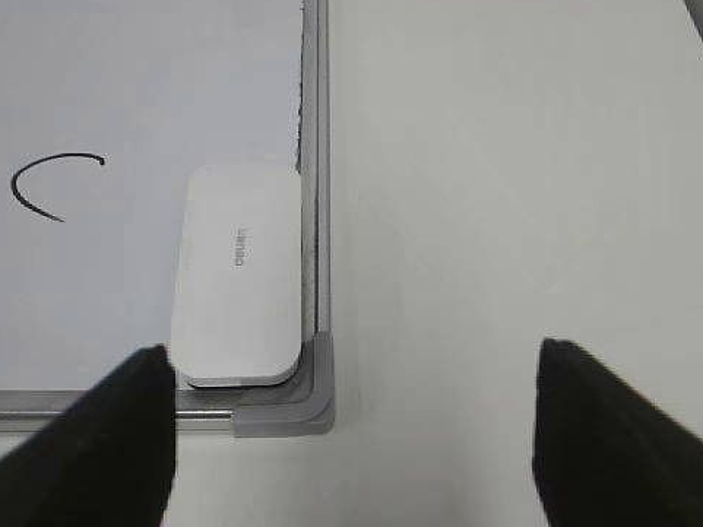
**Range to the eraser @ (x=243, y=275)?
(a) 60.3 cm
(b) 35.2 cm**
b

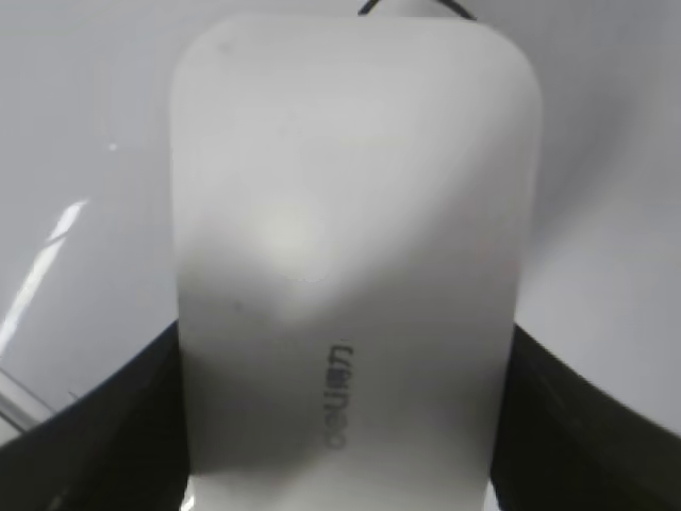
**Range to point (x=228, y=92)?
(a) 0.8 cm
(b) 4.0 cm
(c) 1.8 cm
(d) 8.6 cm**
d

